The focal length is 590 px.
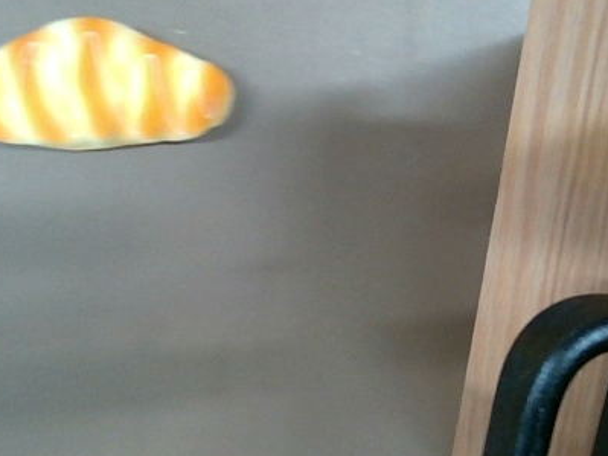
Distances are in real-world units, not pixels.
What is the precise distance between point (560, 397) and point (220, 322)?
10.84 inches

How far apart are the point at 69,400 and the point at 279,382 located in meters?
0.13

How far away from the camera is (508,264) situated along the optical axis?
0.20 meters

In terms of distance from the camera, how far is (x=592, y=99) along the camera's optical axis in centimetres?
17.1

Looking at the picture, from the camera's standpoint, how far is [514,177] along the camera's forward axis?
0.21 meters

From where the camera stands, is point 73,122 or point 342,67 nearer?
point 73,122

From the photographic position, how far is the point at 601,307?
0.379 ft

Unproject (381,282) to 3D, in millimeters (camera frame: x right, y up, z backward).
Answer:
(49, -35, -371)

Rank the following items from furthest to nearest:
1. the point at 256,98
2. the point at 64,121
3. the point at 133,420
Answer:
the point at 133,420 > the point at 256,98 > the point at 64,121

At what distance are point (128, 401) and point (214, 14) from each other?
23.2 centimetres

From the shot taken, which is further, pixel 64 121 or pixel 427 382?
pixel 427 382

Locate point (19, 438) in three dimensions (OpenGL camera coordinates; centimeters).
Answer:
(-17.5, -12.9, -36.4)

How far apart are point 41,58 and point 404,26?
19.0 cm

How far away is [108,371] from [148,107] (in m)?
0.16

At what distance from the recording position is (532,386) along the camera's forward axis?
10.9 cm

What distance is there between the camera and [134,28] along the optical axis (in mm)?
331

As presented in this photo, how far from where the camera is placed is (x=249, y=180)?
0.35 metres

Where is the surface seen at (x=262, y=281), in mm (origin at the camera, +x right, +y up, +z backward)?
(-25, -33, -362)

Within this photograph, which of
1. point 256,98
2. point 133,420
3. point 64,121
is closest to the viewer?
point 64,121

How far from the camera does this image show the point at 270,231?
1.172 feet

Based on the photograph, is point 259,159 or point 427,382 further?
point 427,382

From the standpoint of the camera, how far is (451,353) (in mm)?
385

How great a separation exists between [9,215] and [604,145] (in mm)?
305
